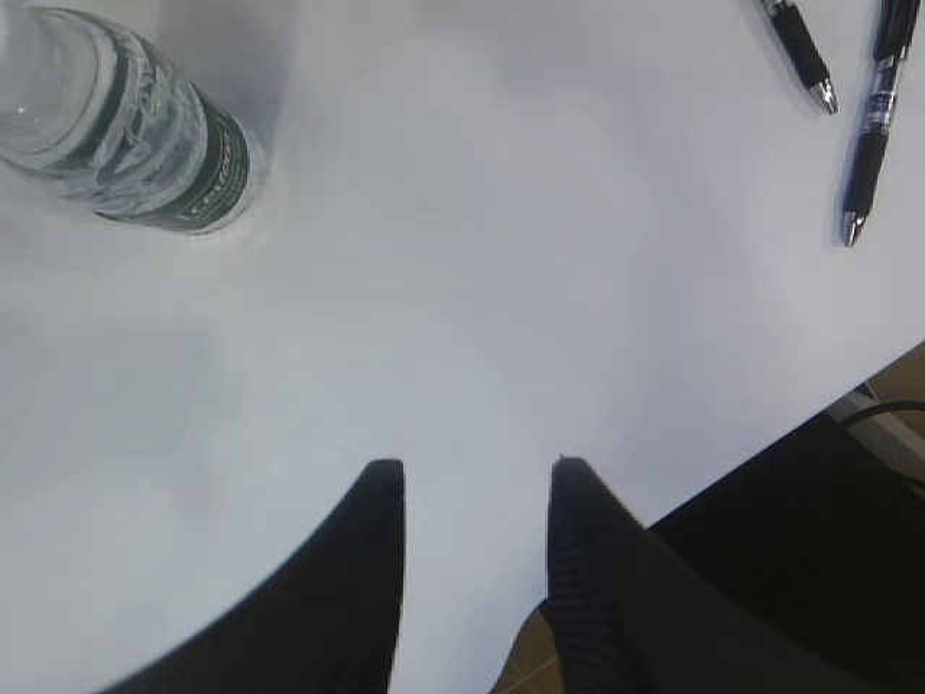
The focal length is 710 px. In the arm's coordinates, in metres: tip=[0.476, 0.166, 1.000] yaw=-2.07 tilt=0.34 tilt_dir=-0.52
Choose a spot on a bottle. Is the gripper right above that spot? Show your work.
Bottle: at (104, 123)
Spot straight below the gripper: (466, 373)
Offset right in the picture: about -0.109 m
Offset up in the picture: about 0.087 m
Picture right, in the arm's axes = (cos(yaw), sin(yaw)) = (cos(-2.07), sin(-2.07)) = (-0.479, -0.878)
Picture up, in the arm's axes = (-sin(yaw), cos(yaw)) = (0.878, -0.479)
Move = offset right * picture right + offset up * picture up = -0.109 * (-0.479, -0.878) + 0.087 * (0.878, -0.479) = (0.129, 0.054) m
Target = tip + move = (0.476, 0.166) + (0.129, 0.054) = (0.605, 0.220) m
Distance to move = sqrt(0.129^2 + 0.054^2) = 0.140 m
Lined up (within 0.02 m)? 0.140 >= 0.02, so no
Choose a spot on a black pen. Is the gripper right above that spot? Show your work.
Black pen: at (898, 20)
Spot straight below the gripper: (466, 373)
Offset right in the picture: about 0.203 m
Offset up in the picture: about 0.171 m
Picture right, in the arm's axes = (cos(yaw), sin(yaw)) = (cos(-2.07), sin(-2.07)) = (-0.479, -0.878)
Picture up, in the arm's axes = (-sin(yaw), cos(yaw)) = (0.878, -0.479)
Move = offset right * picture right + offset up * picture up = 0.203 * (-0.479, -0.878) + 0.171 * (0.878, -0.479) = (0.053, -0.260) m
Target = tip + move = (0.476, 0.166) + (0.053, -0.260) = (0.529, -0.094) m
Distance to move = sqrt(0.053^2 + (-0.260)^2) = 0.265 m
Lined up (within 0.02 m)? 0.265 >= 0.02, so no
